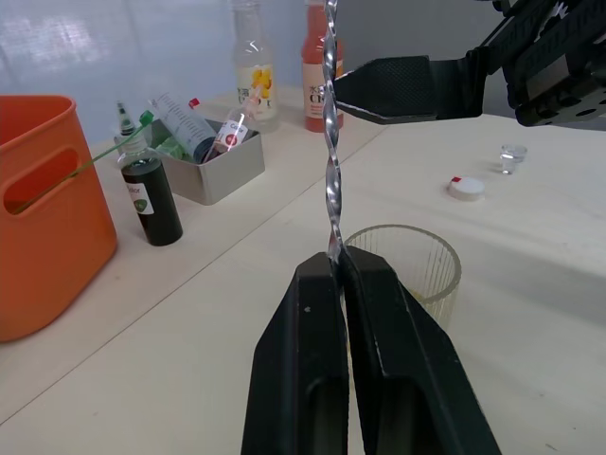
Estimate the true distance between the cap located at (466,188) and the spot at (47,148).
15.9 inches

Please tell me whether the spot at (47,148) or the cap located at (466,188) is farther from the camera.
the cap located at (466,188)

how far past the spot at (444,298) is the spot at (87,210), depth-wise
5.2 inches

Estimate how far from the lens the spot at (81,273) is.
12.9 inches

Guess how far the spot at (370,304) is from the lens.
2.7 inches

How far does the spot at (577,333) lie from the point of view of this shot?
10.3 inches

